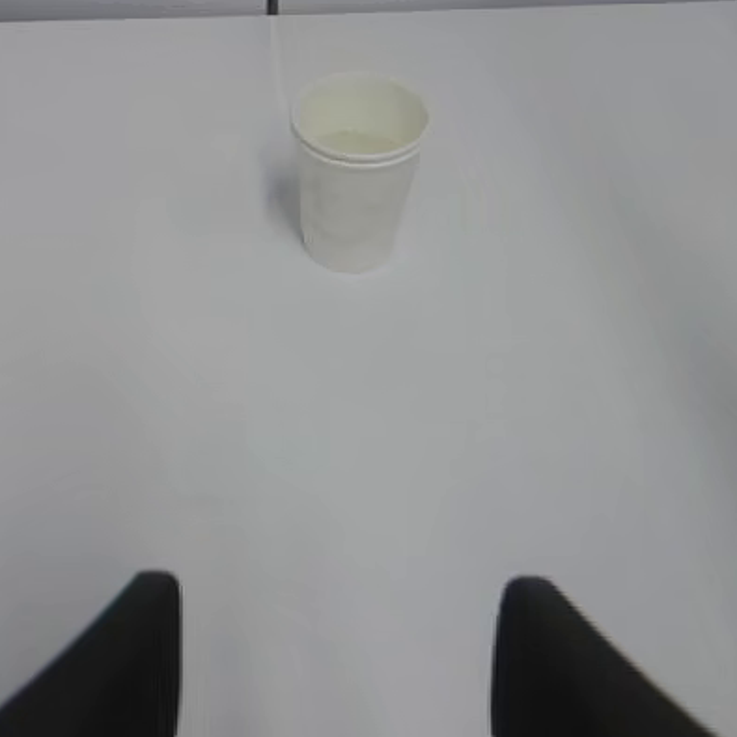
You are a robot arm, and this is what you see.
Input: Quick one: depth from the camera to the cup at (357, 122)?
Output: Maybe 489 millimeters.
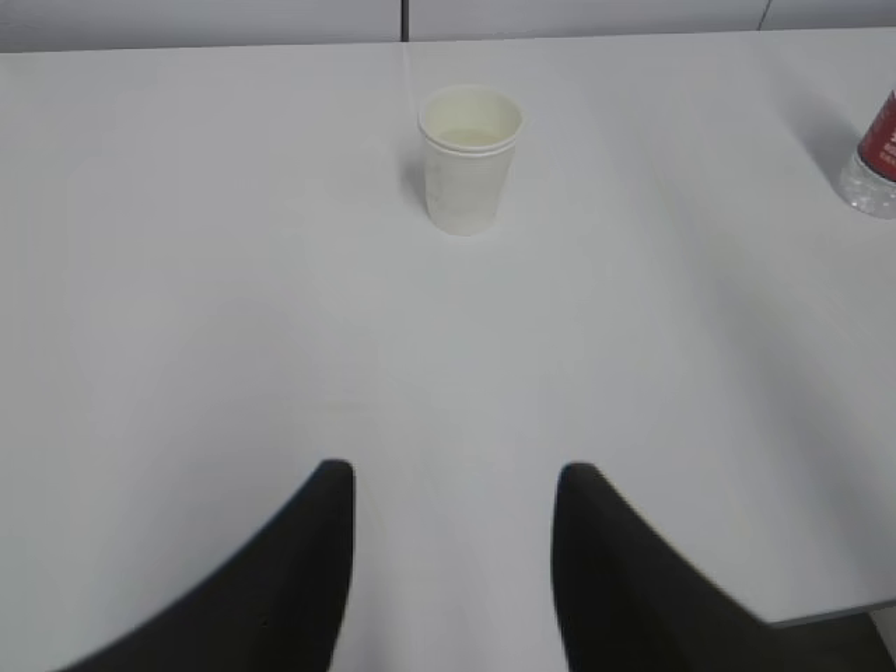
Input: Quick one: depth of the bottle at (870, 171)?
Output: Maybe 526 millimeters.
